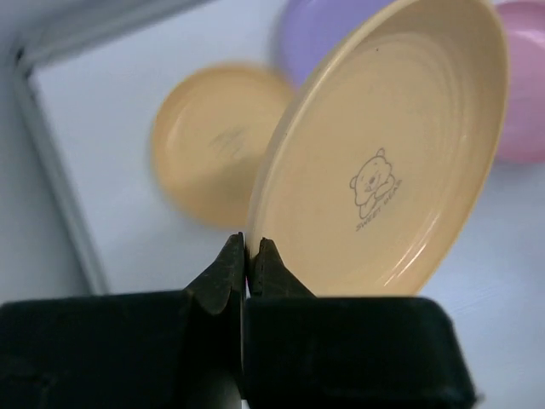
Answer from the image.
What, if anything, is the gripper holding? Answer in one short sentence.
The gripper is holding a pale yellow plate by its rim.

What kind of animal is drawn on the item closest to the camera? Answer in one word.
Bear

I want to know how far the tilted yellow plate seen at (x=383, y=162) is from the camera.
Along the camera's viewing axis, the tilted yellow plate seen at (x=383, y=162) is 18.6 centimeters out.

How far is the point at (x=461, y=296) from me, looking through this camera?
The distance between the lens and the point at (x=461, y=296) is 41.5 centimeters.

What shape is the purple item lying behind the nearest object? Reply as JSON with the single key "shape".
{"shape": "round"}

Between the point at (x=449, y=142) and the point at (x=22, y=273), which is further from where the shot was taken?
Of the pair the point at (x=22, y=273) and the point at (x=449, y=142), the one farther out is the point at (x=22, y=273).

